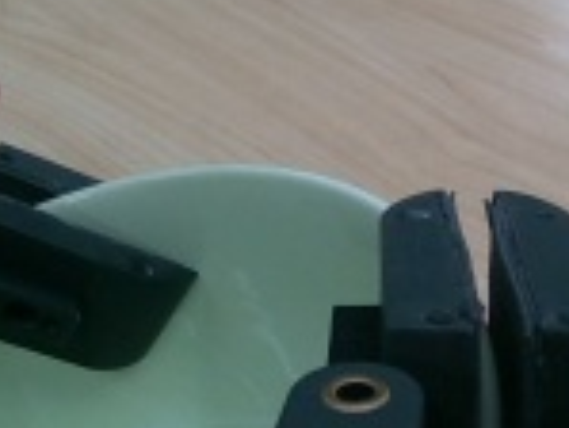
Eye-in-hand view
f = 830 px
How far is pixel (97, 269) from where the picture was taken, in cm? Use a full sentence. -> Measured from the camera, pixel (97, 269) is 14.4cm away.
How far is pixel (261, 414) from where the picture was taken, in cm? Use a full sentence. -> Measured from the camera, pixel (261, 414) is 16.3cm away.
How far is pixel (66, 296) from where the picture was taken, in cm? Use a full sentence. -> Measured from the camera, pixel (66, 296) is 14.6cm away.
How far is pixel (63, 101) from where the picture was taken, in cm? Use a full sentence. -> Measured from the camera, pixel (63, 101) is 37.3cm away.
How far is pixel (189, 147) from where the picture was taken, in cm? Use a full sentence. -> Measured from the camera, pixel (189, 147) is 34.2cm away.
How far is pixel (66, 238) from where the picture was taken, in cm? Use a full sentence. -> Measured from the camera, pixel (66, 238) is 14.4cm away.
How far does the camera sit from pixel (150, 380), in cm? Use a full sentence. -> The z-distance from the camera to pixel (150, 380) is 16.6cm.
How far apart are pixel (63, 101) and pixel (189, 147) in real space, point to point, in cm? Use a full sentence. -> The actual distance between pixel (63, 101) and pixel (189, 147) is close to 6.7cm.
